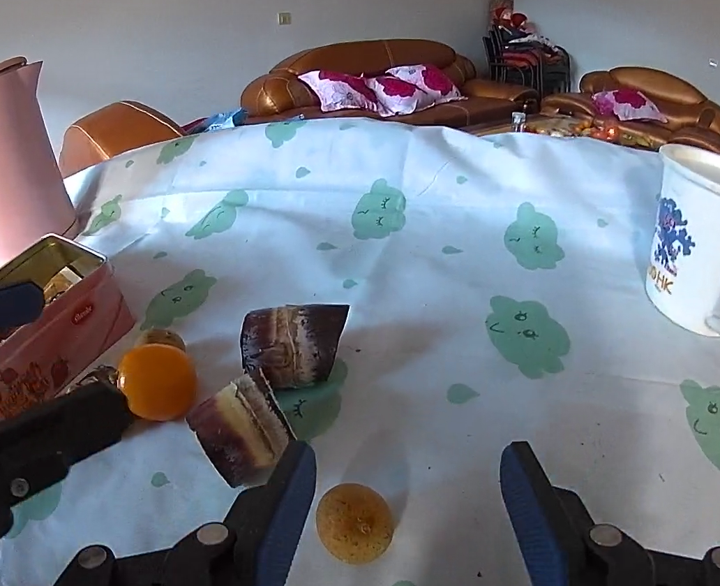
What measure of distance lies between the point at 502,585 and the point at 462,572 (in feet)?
0.048

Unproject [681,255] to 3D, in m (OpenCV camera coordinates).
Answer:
(0.179, -0.026, 0.192)

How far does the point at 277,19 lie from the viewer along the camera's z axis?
2.454 m

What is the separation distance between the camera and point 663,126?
243.8 cm

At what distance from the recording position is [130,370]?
0.566 feet

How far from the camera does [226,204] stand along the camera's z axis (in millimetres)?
374

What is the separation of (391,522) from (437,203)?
0.257m

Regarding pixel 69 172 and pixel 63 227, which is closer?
pixel 63 227

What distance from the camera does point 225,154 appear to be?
1.321 feet

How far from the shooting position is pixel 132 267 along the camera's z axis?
32.4 centimetres

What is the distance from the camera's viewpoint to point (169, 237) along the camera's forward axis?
36.3 centimetres

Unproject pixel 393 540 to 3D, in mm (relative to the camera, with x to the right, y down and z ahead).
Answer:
(10, 85, 131)

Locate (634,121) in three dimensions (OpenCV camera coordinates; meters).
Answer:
(1.942, -1.328, 2.486)

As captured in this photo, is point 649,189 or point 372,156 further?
point 372,156

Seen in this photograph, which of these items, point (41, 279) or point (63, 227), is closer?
point (41, 279)

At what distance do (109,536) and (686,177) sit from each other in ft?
1.063

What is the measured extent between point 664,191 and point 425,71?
302.7 centimetres

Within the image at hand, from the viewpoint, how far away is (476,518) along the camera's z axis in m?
0.133

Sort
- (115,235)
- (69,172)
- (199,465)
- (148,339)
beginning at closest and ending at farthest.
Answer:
(199,465) < (148,339) < (115,235) < (69,172)

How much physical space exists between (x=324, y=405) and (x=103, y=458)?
0.114m

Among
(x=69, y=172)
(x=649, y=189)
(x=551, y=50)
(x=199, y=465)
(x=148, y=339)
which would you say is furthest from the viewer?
(x=551, y=50)

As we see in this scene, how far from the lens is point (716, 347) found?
188 millimetres

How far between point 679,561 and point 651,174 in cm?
32.5
